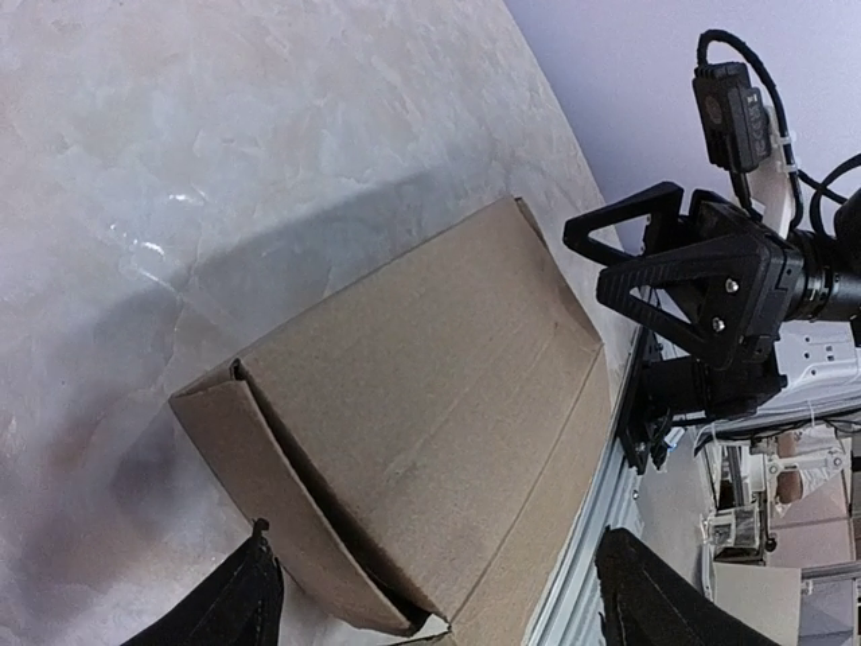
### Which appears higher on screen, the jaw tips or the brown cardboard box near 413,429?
The brown cardboard box near 413,429

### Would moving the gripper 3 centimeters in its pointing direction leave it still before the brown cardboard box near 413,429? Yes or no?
Yes

